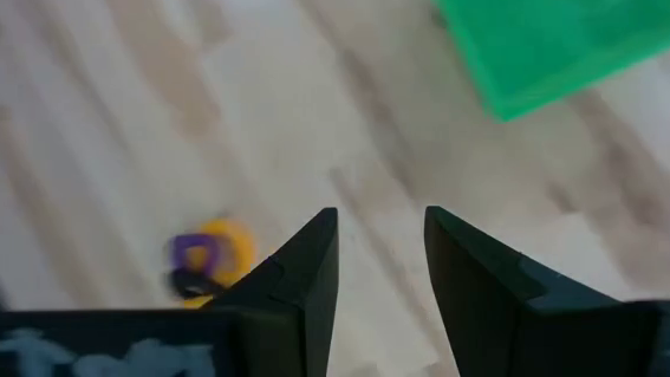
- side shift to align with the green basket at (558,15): right by 120 mm
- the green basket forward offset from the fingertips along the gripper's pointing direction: 166 mm
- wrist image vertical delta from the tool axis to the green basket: up by 58 mm
